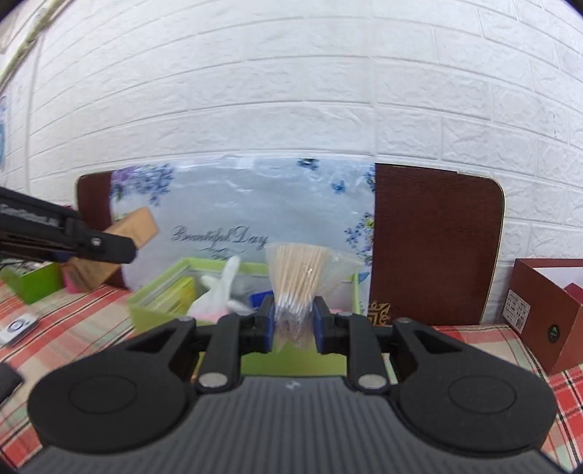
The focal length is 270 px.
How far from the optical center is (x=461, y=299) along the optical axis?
0.359 metres

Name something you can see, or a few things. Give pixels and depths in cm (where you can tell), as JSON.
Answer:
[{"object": "brown board", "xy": [437, 248], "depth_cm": 35.2}, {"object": "dark red box", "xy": [547, 310]}, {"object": "tan box", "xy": [135, 228]}]

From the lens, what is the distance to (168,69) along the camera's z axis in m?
0.385

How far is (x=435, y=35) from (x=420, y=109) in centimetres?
13.9

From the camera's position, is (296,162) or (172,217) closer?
(296,162)

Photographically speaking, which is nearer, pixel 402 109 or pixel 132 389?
pixel 132 389

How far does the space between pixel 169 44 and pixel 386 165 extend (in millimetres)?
444

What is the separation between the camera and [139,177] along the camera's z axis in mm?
425

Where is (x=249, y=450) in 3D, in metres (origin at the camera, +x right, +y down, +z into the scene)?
(-0.008, 0.037, 0.036)

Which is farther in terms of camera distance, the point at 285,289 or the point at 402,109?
the point at 402,109

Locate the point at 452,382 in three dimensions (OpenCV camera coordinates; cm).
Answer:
(3.8, 3.5, 4.9)

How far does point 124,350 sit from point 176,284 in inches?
13.78

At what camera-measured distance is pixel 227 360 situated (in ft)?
0.215

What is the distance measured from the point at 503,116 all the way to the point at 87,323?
764 millimetres

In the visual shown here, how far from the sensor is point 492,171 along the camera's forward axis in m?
0.324

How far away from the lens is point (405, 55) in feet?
1.017

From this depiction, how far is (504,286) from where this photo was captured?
14.27 inches

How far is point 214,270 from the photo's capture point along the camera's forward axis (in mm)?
418
